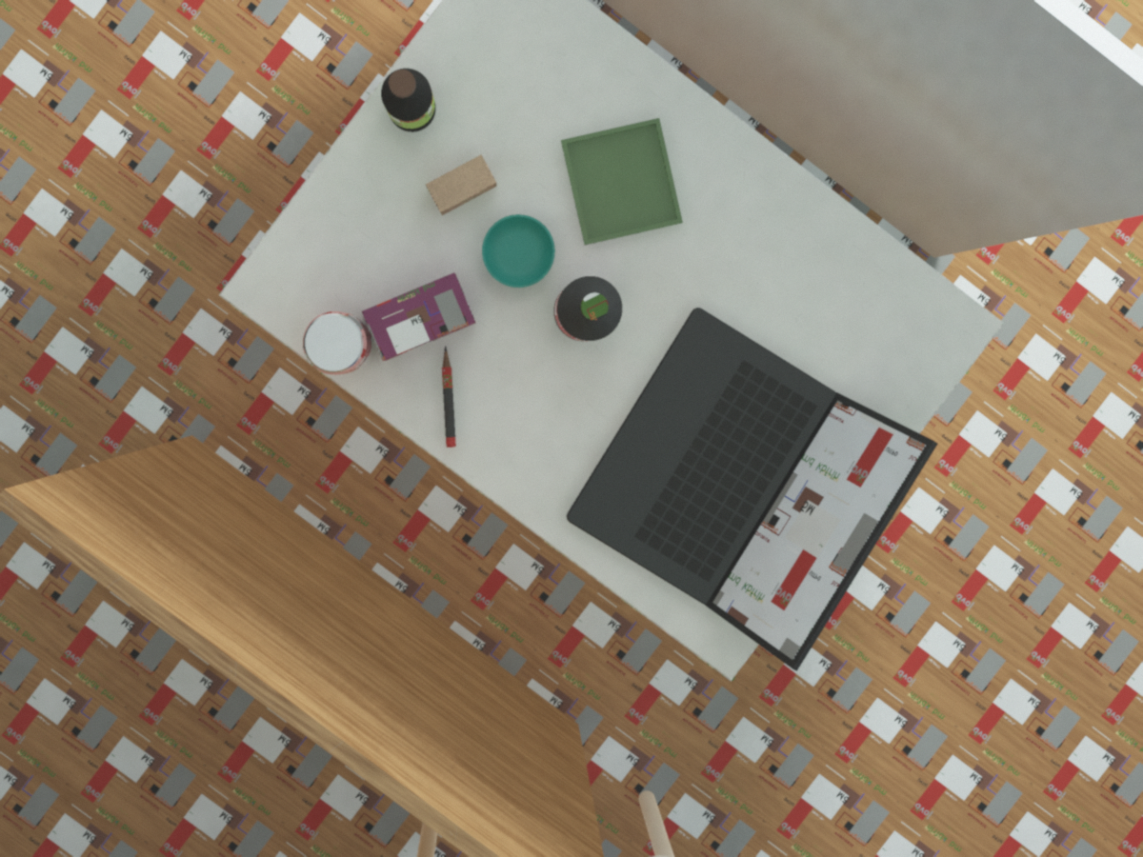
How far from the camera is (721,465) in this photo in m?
2.39

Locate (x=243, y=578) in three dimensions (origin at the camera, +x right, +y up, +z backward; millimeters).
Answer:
(-428, -196, -2461)

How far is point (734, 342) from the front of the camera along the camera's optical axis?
2.39 metres

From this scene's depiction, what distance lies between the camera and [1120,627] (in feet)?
10.88

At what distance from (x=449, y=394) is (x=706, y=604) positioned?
1.382 ft

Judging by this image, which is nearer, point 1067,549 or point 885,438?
point 885,438

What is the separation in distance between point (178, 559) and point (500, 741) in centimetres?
59.5

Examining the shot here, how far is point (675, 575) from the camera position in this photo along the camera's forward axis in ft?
7.87

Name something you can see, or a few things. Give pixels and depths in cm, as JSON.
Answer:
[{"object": "box", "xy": [418, 316], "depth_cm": 230.7}, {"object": "laptop", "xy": [750, 485], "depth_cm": 239.6}]

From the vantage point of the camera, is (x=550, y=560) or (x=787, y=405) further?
(x=550, y=560)

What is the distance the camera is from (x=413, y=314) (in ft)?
7.57

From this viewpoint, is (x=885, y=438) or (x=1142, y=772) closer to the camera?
(x=885, y=438)

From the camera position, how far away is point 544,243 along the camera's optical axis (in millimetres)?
2376

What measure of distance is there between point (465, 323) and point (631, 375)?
23.3cm

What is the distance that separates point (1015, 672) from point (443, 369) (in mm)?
1420

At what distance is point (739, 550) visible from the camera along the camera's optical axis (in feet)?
7.87

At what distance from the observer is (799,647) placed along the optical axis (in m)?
2.25

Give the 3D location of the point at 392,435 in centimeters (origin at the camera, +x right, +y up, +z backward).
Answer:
(-30.8, -1.2, -325.7)
